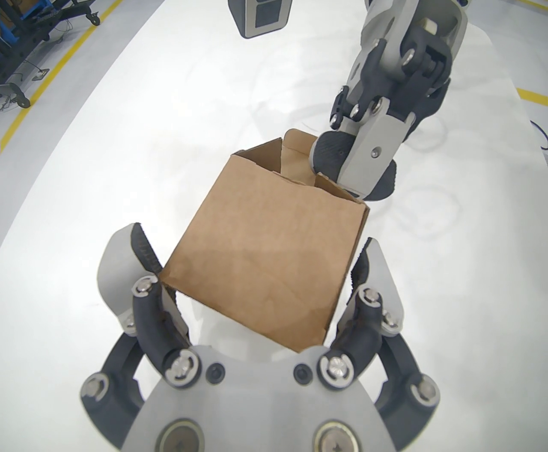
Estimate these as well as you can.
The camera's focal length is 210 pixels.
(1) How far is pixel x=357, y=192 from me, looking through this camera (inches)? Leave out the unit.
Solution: 5
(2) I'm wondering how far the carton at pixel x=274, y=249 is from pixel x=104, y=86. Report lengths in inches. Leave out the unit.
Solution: 14
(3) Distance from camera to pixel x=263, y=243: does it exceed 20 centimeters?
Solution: No.
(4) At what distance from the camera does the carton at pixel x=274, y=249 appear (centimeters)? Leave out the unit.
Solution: 10
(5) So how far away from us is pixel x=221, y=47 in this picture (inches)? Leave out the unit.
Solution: 11
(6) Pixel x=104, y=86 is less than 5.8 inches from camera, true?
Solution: No.
